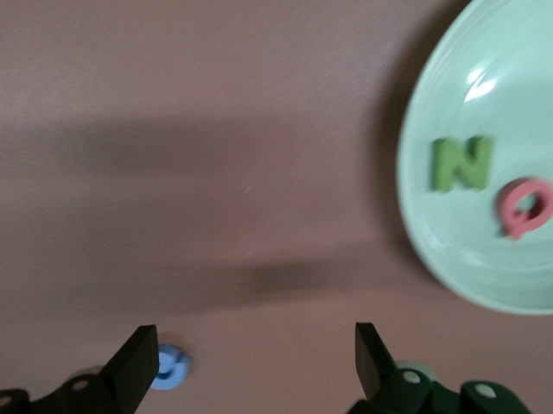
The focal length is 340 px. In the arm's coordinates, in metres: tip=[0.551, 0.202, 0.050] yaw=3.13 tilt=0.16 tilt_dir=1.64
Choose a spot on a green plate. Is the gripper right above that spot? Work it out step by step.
Green plate: at (485, 84)
Going straight down, the gripper lands at: (259, 277)
Error right in the image: about 0.127 m
Error up in the image: about 0.117 m
Image right, in the arm's axes = (cos(yaw), sin(yaw)) = (cos(3.13), sin(3.13)) = (-1.000, 0.012)
Image up, in the arm's axes = (-sin(yaw), cos(yaw)) = (-0.012, -1.000)
Move = error right * image right + error up * image up = 0.127 * (-1.000, 0.012) + 0.117 * (-0.012, -1.000) = (-0.128, -0.115) m
Target = tip + move = (0.551, 0.202) + (-0.128, -0.115) = (0.423, 0.087) m
Length of the move = sqrt((-0.128)^2 + (-0.115)^2) = 0.172 m
Lined up (within 0.02 m)? 0.172 >= 0.02, so no
